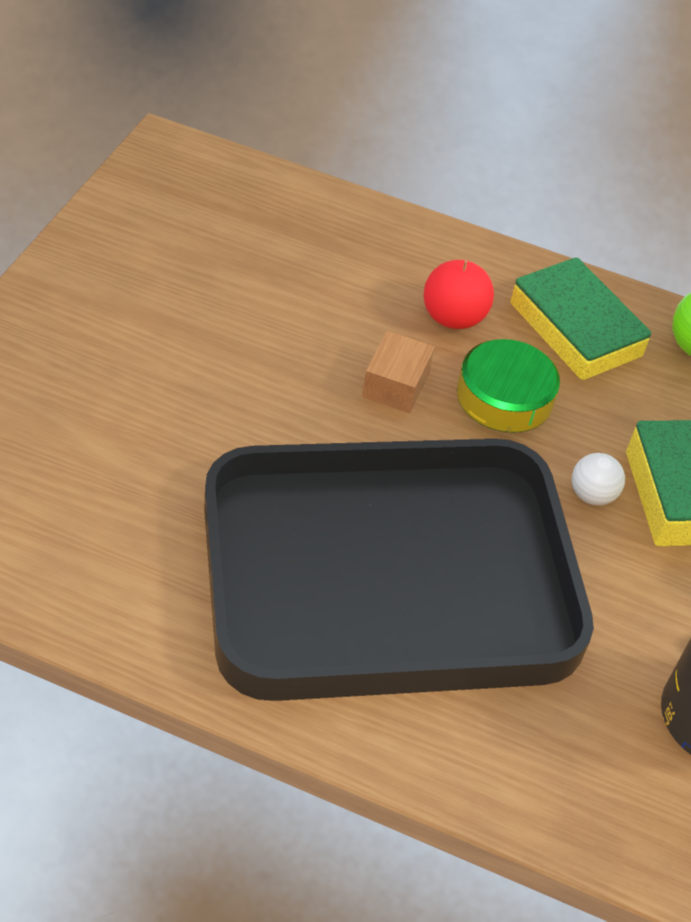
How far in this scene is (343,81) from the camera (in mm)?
2709

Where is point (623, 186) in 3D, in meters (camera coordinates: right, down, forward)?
(0.524, -0.517, 2.581)

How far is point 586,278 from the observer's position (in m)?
1.26

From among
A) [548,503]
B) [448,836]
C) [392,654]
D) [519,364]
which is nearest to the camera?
[448,836]

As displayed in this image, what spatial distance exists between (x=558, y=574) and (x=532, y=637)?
64mm

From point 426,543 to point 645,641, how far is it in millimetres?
183

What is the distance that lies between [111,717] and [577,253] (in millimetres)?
1213

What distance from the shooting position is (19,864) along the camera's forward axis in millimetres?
1617

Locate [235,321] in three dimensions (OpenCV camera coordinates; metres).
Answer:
(-0.098, -0.124, 1.219)

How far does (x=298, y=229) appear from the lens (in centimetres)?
130.9

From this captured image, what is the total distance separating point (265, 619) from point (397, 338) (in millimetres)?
296

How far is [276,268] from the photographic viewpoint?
127.0cm

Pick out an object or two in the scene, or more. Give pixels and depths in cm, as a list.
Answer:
- sponge (579,318): 122.3 cm
- tray (390,569): 105.7 cm

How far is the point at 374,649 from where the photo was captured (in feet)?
3.31

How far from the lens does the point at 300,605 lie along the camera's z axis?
102.7 centimetres

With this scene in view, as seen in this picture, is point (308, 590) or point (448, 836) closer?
point (448, 836)

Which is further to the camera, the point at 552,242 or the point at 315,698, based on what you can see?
the point at 552,242

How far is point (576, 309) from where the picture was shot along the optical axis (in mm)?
1230
